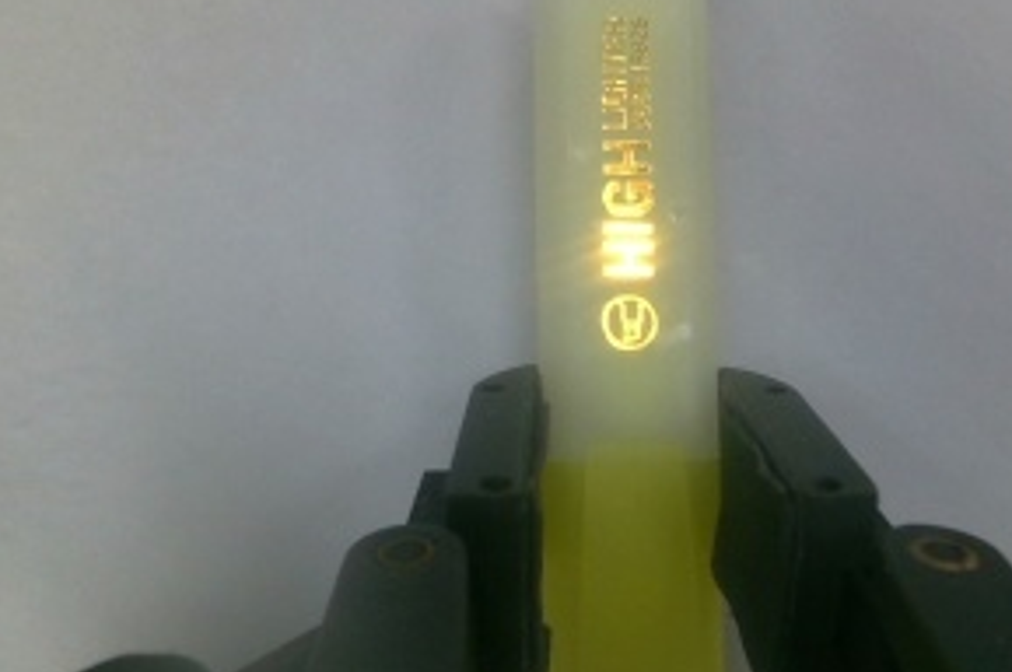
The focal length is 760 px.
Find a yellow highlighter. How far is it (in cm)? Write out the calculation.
Position in the image: (625, 215)
Opposite edges: (545, 371), (713, 368)
Apparent span = √((713 - 545)² + (371 - 368)²) = 168 px
Physical span ≈ 1.9 cm
Depth = focal length × physical span / apparent span = 760 × 1.9 / 168 = 8.6 cm
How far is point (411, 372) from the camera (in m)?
0.12
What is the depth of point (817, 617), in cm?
7.0
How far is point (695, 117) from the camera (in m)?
0.09
